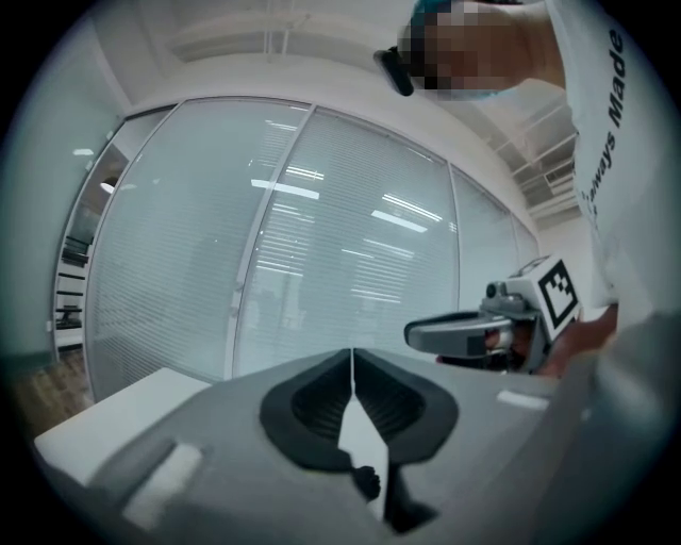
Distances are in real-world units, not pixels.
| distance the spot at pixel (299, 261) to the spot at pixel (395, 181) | 0.72 m |
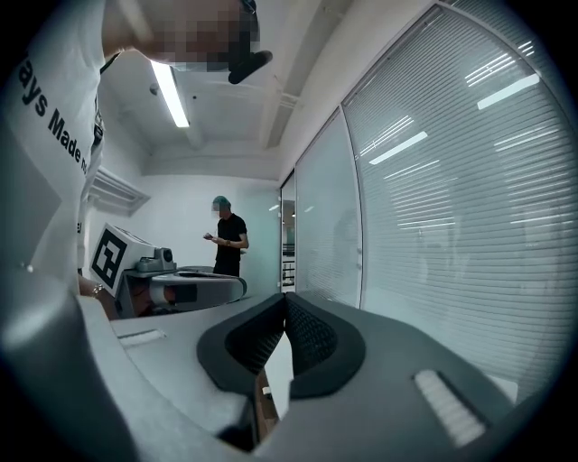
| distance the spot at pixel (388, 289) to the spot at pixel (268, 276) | 2.34 m |
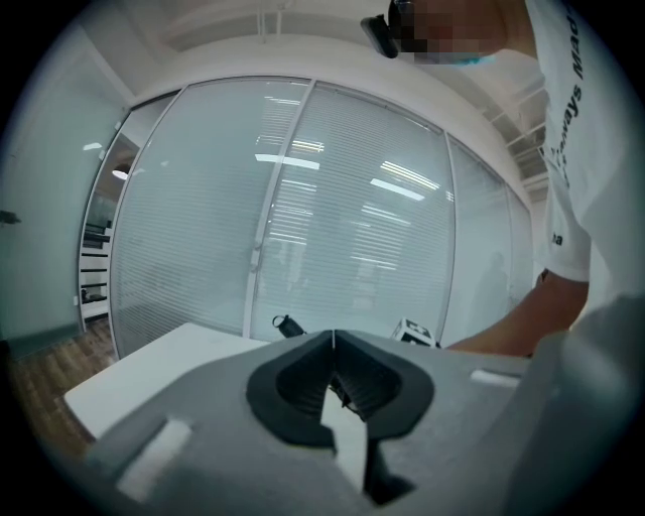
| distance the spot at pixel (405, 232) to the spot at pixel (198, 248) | 1.06 m |
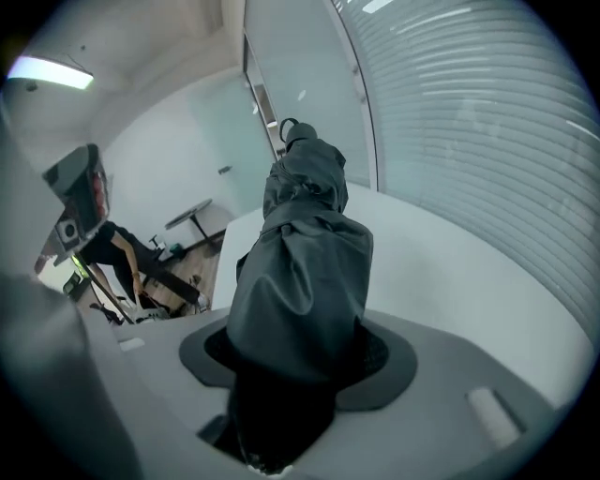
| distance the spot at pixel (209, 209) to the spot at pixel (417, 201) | 2.66 m |
